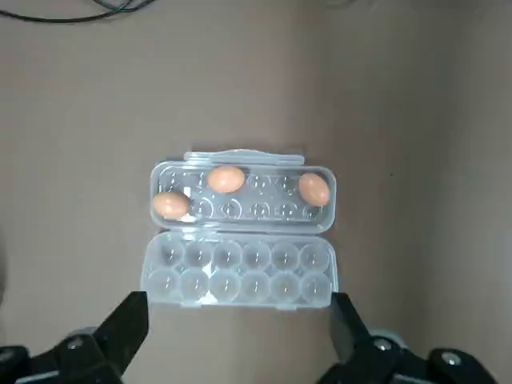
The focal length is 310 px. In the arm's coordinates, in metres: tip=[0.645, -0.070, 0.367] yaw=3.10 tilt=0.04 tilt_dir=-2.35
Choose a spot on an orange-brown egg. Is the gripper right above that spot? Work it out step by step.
Orange-brown egg: pixel (170, 204)
Spot straight below the gripper: (249, 206)
Error right in the picture ≈ -0.124 m
Error up in the picture ≈ 0.008 m
Picture right, in the arm's axes = (cos(yaw), sin(yaw)) = (cos(3.10), sin(3.10)) = (-0.999, 0.042)
Picture up, in the arm's axes = (-sin(yaw), cos(yaw)) = (-0.042, -0.999)
Move = error right × picture right + error up × picture up = -0.124 × (-0.999, 0.042) + 0.008 × (-0.042, -0.999) = (0.124, -0.013) m
Target = tip + move = (0.645, -0.070) + (0.124, -0.013) = (0.769, -0.083) m
Distance to move = √(0.124² + (-0.013)²) = 0.125 m
Lined up (within 0.02 m)? 0.125 ≥ 0.02, so no
